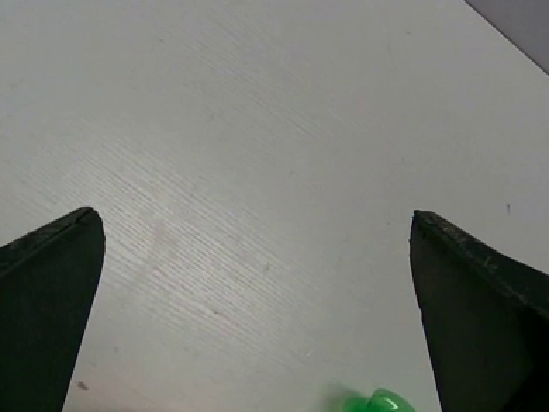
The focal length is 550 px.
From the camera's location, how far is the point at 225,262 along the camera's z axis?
426mm

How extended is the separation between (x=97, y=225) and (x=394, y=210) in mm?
377

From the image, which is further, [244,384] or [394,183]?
[394,183]

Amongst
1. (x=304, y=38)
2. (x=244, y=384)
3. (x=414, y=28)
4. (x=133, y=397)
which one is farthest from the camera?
(x=414, y=28)

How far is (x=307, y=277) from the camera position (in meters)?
0.450

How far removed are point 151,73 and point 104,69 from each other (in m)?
0.035

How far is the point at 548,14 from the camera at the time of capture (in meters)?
0.529

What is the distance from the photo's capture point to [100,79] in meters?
0.409

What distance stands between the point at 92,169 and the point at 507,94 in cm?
41.9

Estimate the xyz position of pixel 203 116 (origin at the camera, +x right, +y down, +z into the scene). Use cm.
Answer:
(-5.6, -7.2, 43.6)

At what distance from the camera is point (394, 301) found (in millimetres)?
477

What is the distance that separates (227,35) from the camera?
1.492ft

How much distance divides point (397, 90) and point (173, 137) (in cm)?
21.9

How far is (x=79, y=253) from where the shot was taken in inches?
5.20

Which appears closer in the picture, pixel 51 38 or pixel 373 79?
pixel 51 38

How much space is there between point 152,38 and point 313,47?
0.468 feet

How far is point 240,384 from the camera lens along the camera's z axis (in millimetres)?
416

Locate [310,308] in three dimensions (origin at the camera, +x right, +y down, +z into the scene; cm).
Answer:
(2.8, 8.1, 44.7)

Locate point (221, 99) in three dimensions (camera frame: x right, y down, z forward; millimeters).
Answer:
(-43, -87, 444)

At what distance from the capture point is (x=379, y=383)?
46.0cm

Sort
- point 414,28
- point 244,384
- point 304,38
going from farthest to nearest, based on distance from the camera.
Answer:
point 414,28, point 304,38, point 244,384

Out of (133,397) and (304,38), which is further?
(304,38)

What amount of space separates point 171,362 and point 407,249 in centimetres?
22.2
